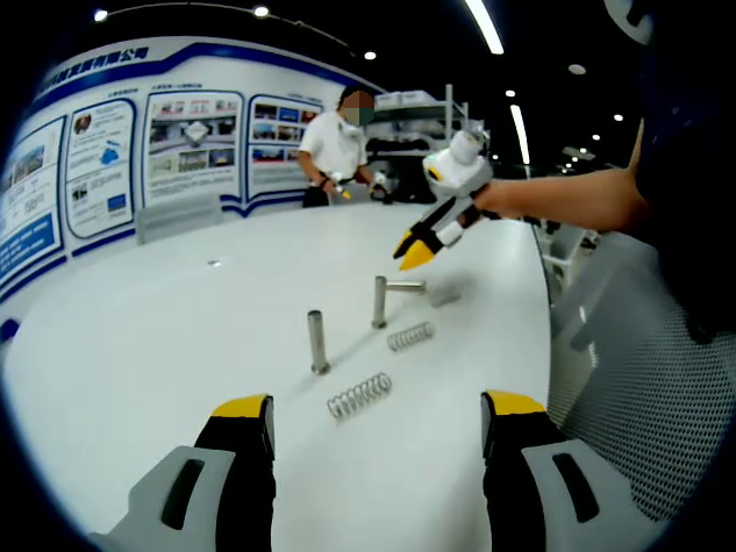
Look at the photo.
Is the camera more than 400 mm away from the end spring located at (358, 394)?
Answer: no
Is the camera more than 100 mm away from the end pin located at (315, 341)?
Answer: yes
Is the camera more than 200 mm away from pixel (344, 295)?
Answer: yes
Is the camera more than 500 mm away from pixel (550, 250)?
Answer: yes
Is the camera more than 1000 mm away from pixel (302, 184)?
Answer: yes
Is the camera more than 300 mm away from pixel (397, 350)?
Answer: no
